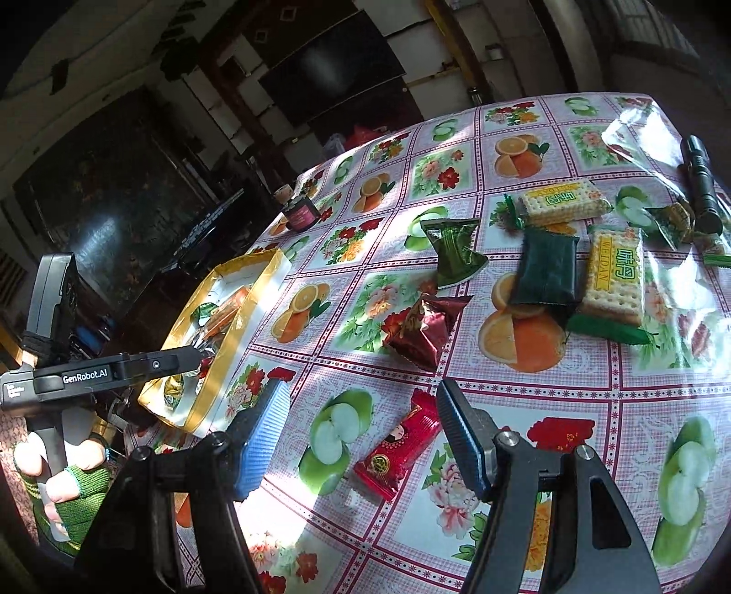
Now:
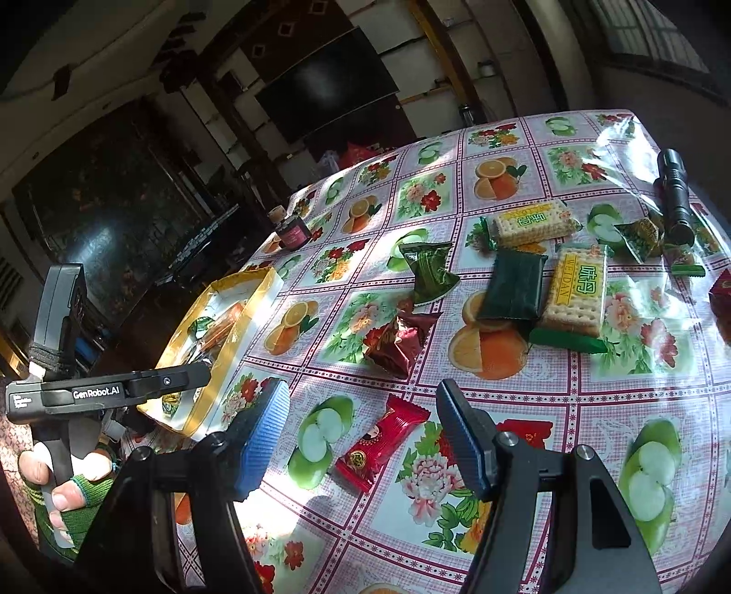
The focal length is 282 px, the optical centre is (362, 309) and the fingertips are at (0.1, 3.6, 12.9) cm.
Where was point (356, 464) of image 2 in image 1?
[378, 470]
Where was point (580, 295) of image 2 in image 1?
[619, 280]
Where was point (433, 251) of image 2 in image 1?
[459, 228]
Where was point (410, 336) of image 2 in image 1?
[437, 322]
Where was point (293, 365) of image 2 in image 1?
[303, 354]
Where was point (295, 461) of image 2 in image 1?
[307, 463]
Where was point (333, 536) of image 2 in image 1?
[351, 548]
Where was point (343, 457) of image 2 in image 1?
[363, 461]
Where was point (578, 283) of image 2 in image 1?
[617, 268]
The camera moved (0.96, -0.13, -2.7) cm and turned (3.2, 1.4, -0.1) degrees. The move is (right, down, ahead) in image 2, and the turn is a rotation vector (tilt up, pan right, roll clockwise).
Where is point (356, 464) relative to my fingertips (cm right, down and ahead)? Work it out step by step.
Match in image 1: (378, 470)
Lens distortion: large, but it mostly cancels out here
Corrected for the turn = (378, 470) rotated by (-3.2, -1.4, 0.1) degrees = (371, 491)
Shift in y = 491 - 464 = 27 px
Pixels from centre = 491 - 309 = 182 px
Depth = (focal length × move down - pixels from centre × move ahead) / shift = (282 × (-0.13) - 182 × (-2.7)) / 27 = (-36.66 - (-491.4)) / 27 = 454.74 / 27 = 16.8 cm
Right of the camera ≈ -0.4 cm
Down from the camera ≈ 10.4 cm
From the fingertips = (right, down, depth) - fingertips = (-0.4, 10.4, 16.8) - (0.1, 3.6, 12.9) = (-0.5, 6.8, 3.9) cm
Would closing now pinch that exact spot? no
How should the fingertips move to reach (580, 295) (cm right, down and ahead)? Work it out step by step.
Match in image 1: (619, 280)
Lens distortion: too large to triangulate
Estimated depth ≈ 16.0 cm
Right of the camera ≈ 15.9 cm
Down from the camera ≈ -1.0 cm
From the fingertips = (right, down, depth) - fingertips = (15.9, -1.0, 16.0) - (0.1, 3.6, 12.9) = (15.8, -4.6, 3.1) cm
Would closing now pinch that exact spot? no
